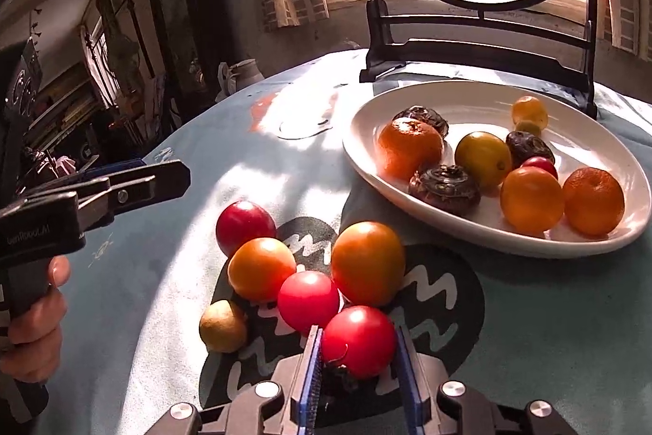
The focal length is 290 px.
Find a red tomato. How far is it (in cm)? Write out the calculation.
Position in the image: (358, 340)
Edge pixels: (328, 323), (392, 357)
Apparent span = √((392 − 328)² + (357 − 323)²) = 72 px
Real span ≈ 2.9 cm
Distance from the camera = focal length × real span / apparent span = 290 × 2.9 / 72 = 11.7 cm
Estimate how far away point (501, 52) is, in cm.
31.7
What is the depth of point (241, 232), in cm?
16.4
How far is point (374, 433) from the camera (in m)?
0.107
